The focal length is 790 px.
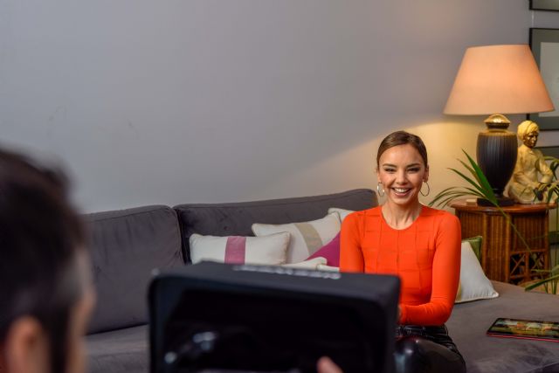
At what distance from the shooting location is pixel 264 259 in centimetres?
283

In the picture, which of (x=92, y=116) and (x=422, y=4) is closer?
(x=92, y=116)

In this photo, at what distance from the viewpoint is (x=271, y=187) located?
352cm

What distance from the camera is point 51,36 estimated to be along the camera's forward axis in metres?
2.94

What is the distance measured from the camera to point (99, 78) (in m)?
3.05

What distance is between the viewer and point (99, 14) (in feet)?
9.93

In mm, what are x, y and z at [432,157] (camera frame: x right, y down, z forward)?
(792, -149, 4074)

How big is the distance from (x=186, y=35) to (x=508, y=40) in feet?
6.51

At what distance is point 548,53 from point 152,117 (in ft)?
8.06

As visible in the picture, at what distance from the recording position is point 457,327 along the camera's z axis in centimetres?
279

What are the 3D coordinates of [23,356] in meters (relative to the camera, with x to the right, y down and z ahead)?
(-0.19, 0.13, 0.58)

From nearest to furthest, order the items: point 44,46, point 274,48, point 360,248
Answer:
1. point 360,248
2. point 44,46
3. point 274,48

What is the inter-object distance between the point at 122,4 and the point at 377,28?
1.30m

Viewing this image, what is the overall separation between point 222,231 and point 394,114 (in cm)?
128

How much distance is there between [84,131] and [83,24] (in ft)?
1.33

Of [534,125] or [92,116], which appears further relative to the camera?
[534,125]

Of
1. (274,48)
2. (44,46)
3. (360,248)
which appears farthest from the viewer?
(274,48)

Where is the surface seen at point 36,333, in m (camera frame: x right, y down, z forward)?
(-0.18, 0.11, 0.59)

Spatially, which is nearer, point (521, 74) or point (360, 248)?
point (360, 248)

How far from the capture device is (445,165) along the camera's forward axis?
13.6 feet

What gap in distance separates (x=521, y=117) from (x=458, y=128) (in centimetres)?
50

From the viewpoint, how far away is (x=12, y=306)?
59 centimetres

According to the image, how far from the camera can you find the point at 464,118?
13.8 ft
